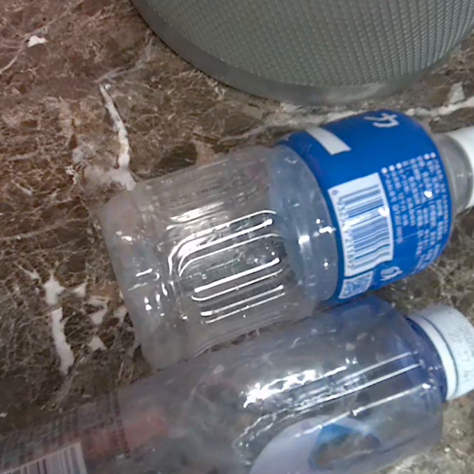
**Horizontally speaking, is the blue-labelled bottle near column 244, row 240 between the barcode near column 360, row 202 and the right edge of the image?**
no

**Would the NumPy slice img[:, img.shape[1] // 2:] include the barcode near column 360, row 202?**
yes

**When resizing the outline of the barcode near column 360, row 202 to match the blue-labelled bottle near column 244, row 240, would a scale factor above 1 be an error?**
no

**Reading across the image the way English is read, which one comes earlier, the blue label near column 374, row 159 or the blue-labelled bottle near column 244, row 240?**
the blue-labelled bottle

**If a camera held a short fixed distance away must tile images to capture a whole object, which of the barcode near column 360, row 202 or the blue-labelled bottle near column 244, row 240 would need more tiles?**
the blue-labelled bottle

